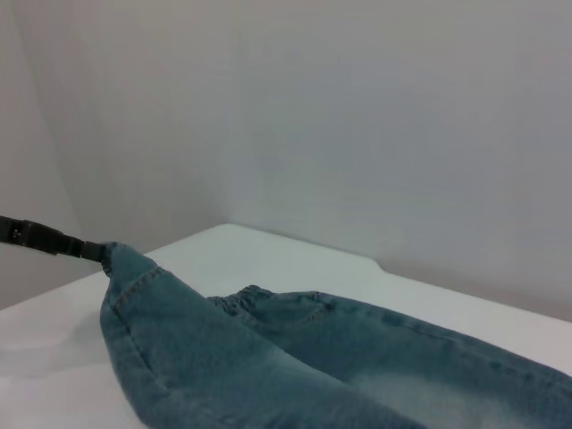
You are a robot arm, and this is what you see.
[request] camera-to-pixel column 391, row 256 minus camera-to-pixel column 451, row 155?
[reply] About 114 mm.
